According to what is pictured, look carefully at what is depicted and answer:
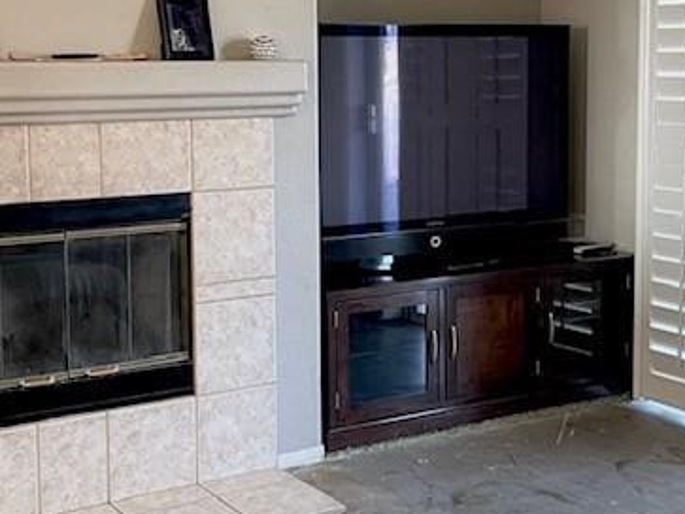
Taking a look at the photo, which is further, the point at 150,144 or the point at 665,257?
the point at 665,257

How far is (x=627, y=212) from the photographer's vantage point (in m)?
4.84

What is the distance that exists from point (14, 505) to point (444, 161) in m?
2.07

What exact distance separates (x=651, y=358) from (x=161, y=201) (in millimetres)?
2192

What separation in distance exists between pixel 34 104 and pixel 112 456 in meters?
1.17

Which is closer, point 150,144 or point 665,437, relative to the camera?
point 150,144

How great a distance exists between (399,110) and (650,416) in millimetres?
1598

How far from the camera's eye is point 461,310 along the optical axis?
14.4ft

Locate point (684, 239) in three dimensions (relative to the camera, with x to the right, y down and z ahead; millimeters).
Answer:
(1354, -72, 4487)

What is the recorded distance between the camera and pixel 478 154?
462 centimetres

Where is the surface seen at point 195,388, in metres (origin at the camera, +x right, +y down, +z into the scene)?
(-0.50, 0.44, 3.87)

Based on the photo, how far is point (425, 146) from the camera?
4.45 metres

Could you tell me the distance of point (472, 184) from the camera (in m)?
4.62

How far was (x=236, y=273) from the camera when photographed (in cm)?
390

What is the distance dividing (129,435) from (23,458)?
0.35 m

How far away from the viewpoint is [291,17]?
12.8 ft

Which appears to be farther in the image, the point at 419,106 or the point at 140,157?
the point at 419,106

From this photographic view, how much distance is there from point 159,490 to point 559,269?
1841mm

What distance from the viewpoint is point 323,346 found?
13.5 feet

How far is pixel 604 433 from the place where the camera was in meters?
4.40

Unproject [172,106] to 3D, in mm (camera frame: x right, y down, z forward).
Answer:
(-550, -485, 3621)
